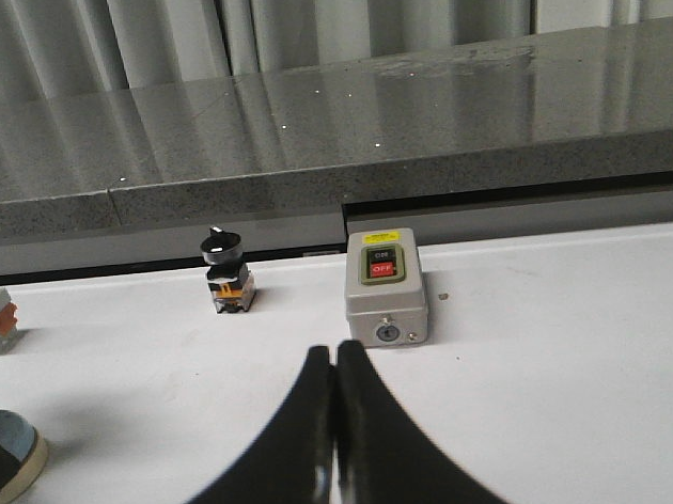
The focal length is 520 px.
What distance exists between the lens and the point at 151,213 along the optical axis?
0.512 meters

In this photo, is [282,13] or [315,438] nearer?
[315,438]

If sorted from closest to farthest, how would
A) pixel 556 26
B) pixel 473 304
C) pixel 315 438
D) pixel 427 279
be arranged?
1. pixel 315 438
2. pixel 473 304
3. pixel 427 279
4. pixel 556 26

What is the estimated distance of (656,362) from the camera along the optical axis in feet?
1.138

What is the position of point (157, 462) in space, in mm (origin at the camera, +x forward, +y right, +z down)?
(332, -111, 131)

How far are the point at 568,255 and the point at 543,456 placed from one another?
0.735 ft

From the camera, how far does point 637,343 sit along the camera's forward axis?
1.194ft

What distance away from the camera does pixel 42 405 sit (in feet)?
1.291

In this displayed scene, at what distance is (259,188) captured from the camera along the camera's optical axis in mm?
494

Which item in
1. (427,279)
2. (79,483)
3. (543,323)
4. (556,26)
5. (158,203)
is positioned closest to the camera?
(79,483)

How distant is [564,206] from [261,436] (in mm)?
480

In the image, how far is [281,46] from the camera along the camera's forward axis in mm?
1010

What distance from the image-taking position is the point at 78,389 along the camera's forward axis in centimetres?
40.4

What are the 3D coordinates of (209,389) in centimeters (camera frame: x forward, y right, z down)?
(38.3, -9.1, 9.9)

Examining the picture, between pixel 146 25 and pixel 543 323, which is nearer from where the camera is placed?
pixel 543 323

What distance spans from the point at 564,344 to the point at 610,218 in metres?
0.187

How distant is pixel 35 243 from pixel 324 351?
20.98 inches

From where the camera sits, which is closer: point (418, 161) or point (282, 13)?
point (418, 161)

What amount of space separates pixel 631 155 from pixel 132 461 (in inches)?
17.79

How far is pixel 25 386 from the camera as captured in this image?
16.39 inches

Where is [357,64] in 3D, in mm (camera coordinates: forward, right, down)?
(964, 38, -345)

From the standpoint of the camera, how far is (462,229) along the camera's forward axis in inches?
20.29

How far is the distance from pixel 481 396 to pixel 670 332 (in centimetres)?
14.5
